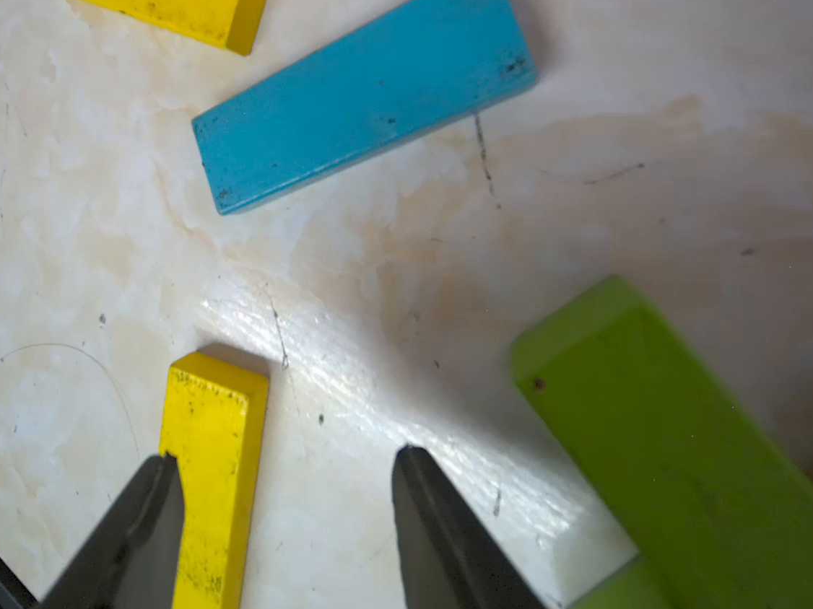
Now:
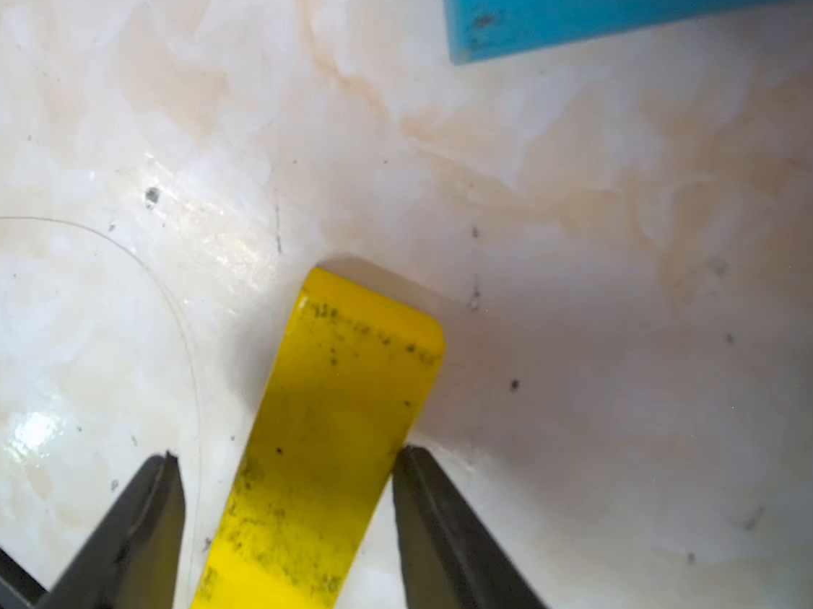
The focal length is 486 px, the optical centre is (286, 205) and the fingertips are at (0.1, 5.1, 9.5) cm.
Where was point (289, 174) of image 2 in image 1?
[170, 293]
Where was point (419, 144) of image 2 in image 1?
[234, 263]
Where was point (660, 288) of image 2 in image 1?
[386, 334]
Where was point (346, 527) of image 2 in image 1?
[218, 535]
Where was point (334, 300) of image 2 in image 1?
[190, 369]
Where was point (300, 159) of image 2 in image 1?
[175, 282]
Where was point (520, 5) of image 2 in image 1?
[237, 182]
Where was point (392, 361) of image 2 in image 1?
[222, 405]
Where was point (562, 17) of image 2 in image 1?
[257, 185]
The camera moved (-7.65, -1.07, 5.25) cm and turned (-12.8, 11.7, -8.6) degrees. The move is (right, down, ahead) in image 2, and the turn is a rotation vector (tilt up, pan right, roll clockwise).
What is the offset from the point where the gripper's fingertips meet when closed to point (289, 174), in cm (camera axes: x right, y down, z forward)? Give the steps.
In image 1: (170, 293)
Lens distortion: small
Corrected for the turn = (170, 293) rotated by (12.8, -11.7, 8.6) degrees = (56, 159)
Shift in x = 56 - 289 = -233 px
Pixels from centre = 56 - 286 = -230 px
Depth = (focal length · move right - pixels from centre · move ahead) / shift = (486 · (-7.65) - (-230) · 5.25) / (-233) = (-3717.9 - (-1207.5)) / (-233) = -2510.4 / (-233) = 10.8 cm
Right of the camera = (x - centre x) · depth / focal length = (289 - 286) · 10.8 / 486 = 0.1 cm
Down from the camera = (y - centre y) · depth / focal length = (174 - 205) · 10.8 / 486 = -0.7 cm
From the fingertips = (right, down, depth) - fingertips = (0.1, -0.7, 10.8) - (0.1, 5.1, 9.5) = (0.0, -5.8, 1.3) cm
Between the fingers? no
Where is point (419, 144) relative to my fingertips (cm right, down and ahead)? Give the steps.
In image 1: (234, 263)
Lens distortion: small
Corrected for the turn = (234, 263) rotated by (12.8, -11.7, 8.6) degrees = (130, 138)
Shift in x = 130 - 419 = -289 px
Pixels from centre = 130 - 286 = -156 px
Depth = (focal length · move right - pixels from centre · move ahead) / shift = (486 · (-7.65) - (-156) · 5.25) / (-289) = (-3717.9 - (-819)) / (-289) = -2898.9 / (-289) = 10.0 cm
Right of the camera = (x - centre x) · depth / focal length = (419 - 286) · 10.0 / 486 = 2.7 cm
Down from the camera = (y - centre y) · depth / focal length = (144 - 205) · 10.0 / 486 = -1.3 cm
From the fingertips = (right, down, depth) - fingertips = (2.7, -1.3, 10.0) - (0.1, 5.1, 9.5) = (2.6, -6.4, 0.5) cm
Between the fingers? no
